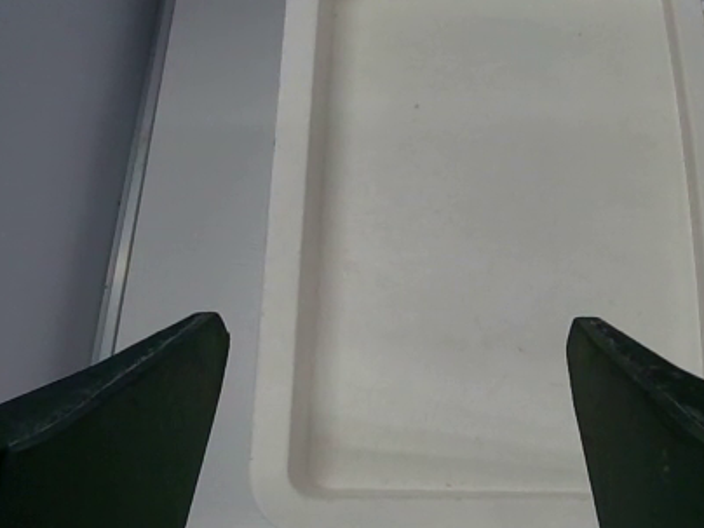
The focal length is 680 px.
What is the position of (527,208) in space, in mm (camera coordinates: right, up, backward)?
(79, 25, -301)

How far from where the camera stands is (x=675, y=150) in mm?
299

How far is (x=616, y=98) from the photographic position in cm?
31.0

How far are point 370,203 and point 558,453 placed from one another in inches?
5.30

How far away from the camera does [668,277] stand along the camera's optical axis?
0.929 feet

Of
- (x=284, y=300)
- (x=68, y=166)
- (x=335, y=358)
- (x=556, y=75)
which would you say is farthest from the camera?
(x=68, y=166)

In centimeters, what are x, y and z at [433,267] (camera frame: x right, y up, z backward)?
(3.6, -0.2, -29.9)

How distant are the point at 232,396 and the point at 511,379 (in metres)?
0.30

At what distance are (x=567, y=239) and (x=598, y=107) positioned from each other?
68 millimetres

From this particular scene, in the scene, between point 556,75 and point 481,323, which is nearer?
point 481,323

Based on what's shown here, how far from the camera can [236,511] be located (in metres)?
0.51

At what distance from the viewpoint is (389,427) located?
0.28 meters

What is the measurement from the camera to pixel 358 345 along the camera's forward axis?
11.47 inches

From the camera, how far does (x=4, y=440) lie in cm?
8.3

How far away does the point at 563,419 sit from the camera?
272 mm

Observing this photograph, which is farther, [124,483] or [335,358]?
[335,358]

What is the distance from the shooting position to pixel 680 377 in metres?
0.10

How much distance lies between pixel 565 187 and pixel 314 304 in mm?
124

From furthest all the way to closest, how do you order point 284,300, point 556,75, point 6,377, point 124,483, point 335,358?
1. point 6,377
2. point 556,75
3. point 335,358
4. point 284,300
5. point 124,483

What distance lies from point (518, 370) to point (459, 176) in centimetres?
9.1

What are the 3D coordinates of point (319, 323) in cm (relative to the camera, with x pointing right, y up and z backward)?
(-1.3, -2.5, -28.9)

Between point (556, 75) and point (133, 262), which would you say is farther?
point (133, 262)

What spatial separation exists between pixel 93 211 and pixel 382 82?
34.8 centimetres
